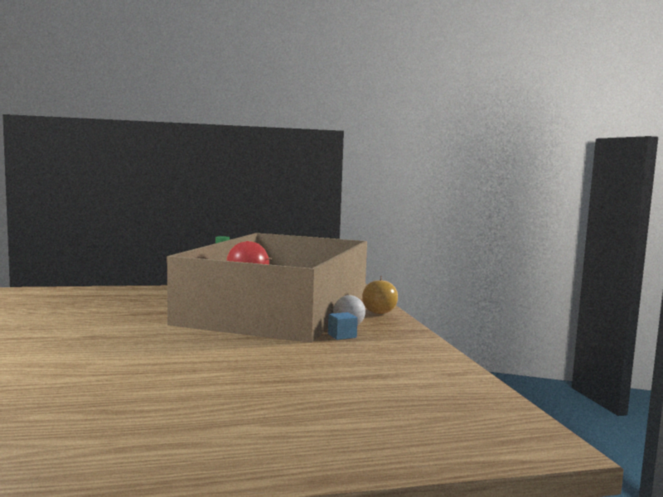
Q: The ball at <350, 306> — depth in centimetres?
A: Approximately 103.4 cm
Q: does the spot at pixel <223, 249> sit further than 84 cm away from the lens
A: Yep
Q: For the log: distance between the block at <342, 325> and the ball at <350, 306> in centimetres?
A: Approximately 5.8 cm
Q: Distance to the spot at pixel <215, 253> exceeds distance to the block at <342, 325> by how much in centimetres?
A: Approximately 19.2 cm
Q: What's the depth to the spot at pixel <48, 386> in centimetres?
A: Approximately 74.7 cm
Q: From the camera, how far is the spot at pixel <194, 314> in centimetres?
A: Approximately 101.7 cm
